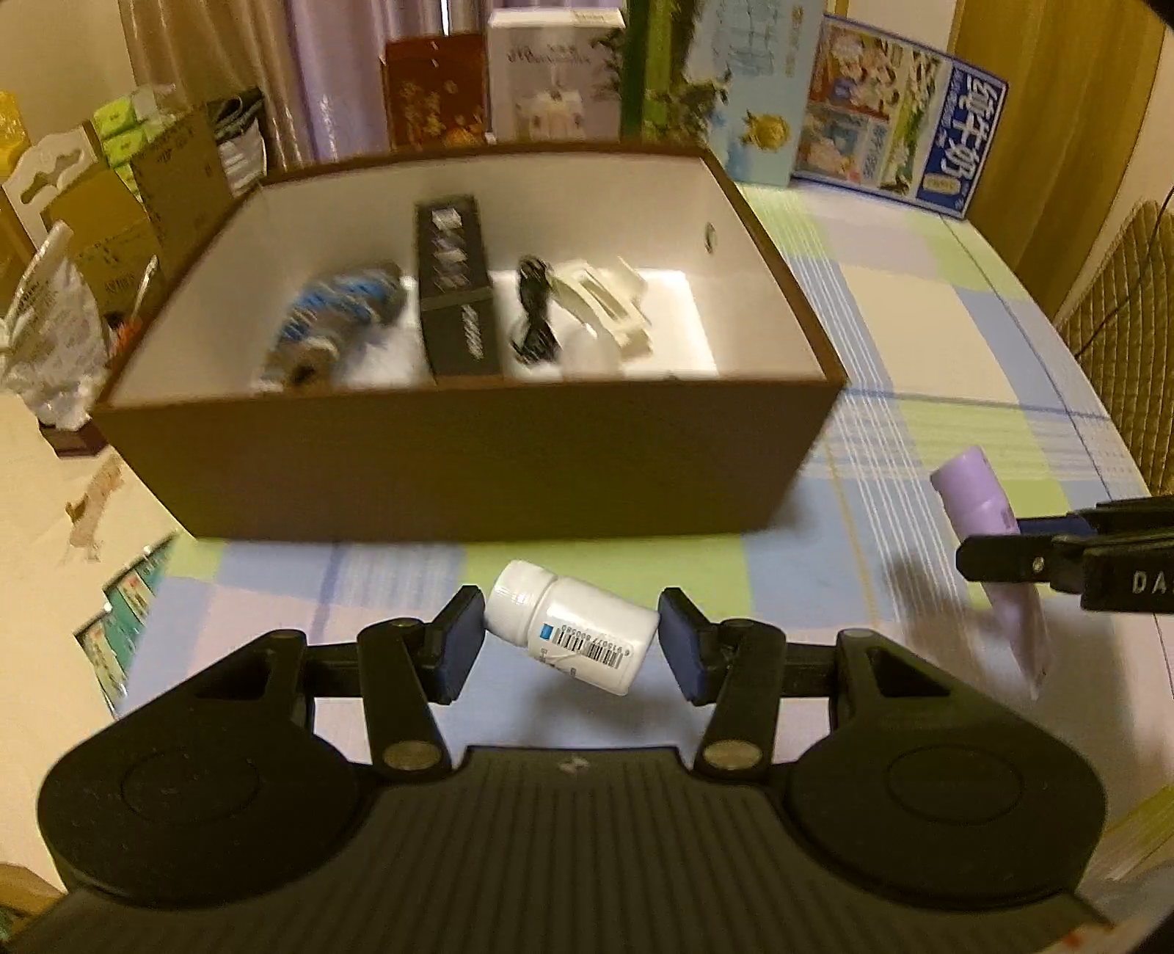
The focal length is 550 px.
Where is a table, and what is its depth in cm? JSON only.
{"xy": [918, 309], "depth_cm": 42.7}
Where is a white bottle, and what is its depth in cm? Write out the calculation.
Position in the image: (577, 624)
Edges: (491, 592), (644, 657)
Size in pixels = √((644 - 491)² + (657 - 592)²) = 166 px
Real size ≈ 4.5 cm
Depth = focal length × real size / size in pixels = 550 × 4.5 / 166 = 14.9 cm
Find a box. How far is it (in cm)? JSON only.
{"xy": [470, 456], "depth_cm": 22.0}
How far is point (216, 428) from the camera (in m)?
0.197
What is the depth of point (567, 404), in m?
0.199
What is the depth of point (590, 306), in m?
0.359
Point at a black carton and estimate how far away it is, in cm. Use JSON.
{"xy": [456, 294], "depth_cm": 28.3}
